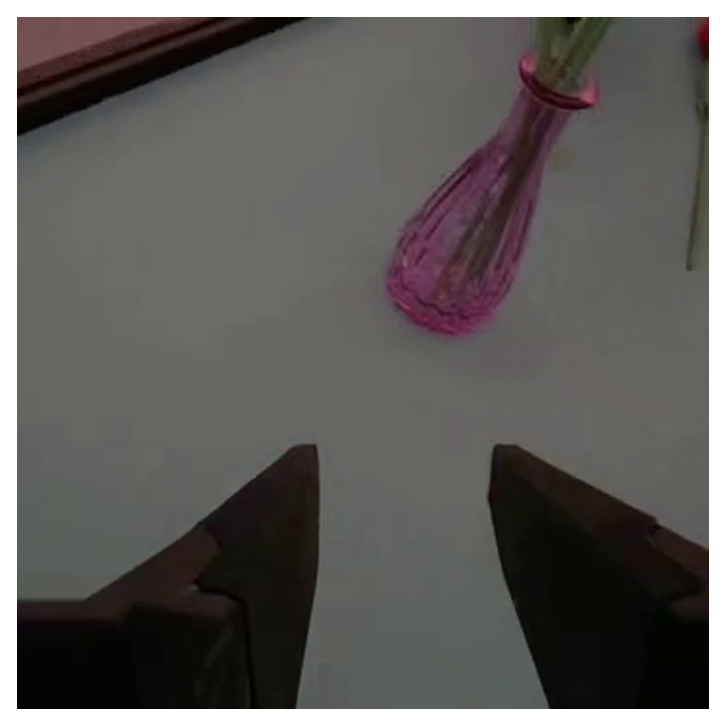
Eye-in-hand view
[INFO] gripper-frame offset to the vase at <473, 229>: 49 millimeters right, 15 millimeters up, 214 millimeters forward
